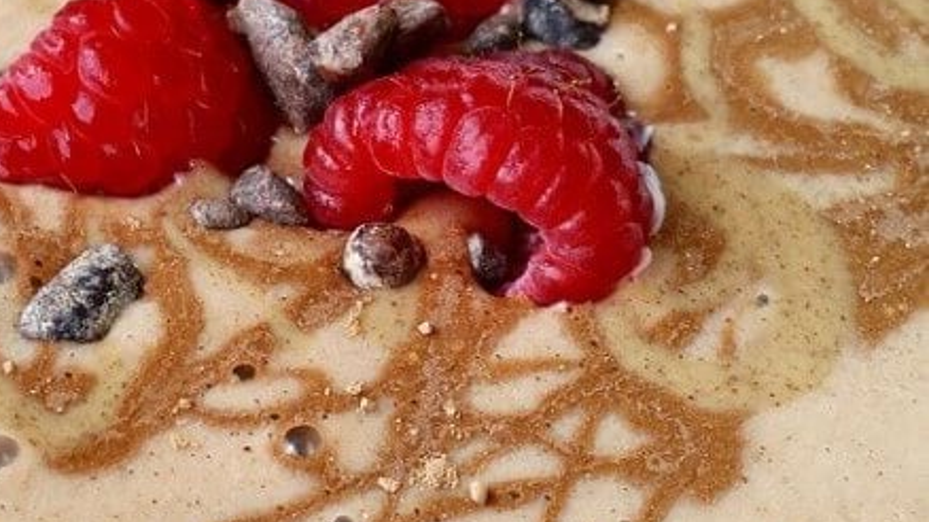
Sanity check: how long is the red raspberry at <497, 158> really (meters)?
0.022 meters
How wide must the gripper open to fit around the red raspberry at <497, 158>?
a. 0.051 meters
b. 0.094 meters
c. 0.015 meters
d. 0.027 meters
c. 0.015 meters
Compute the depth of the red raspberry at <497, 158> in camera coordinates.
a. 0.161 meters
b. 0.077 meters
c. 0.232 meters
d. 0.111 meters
a. 0.161 meters
